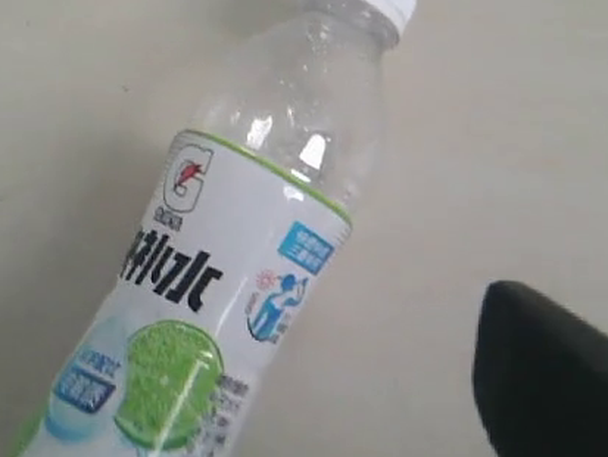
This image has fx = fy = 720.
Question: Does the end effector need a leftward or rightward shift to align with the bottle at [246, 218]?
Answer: right

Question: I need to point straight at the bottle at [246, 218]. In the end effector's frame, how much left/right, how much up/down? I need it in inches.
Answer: right: 0.5 / down: 1.3

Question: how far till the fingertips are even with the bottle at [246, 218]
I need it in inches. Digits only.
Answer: 4.1

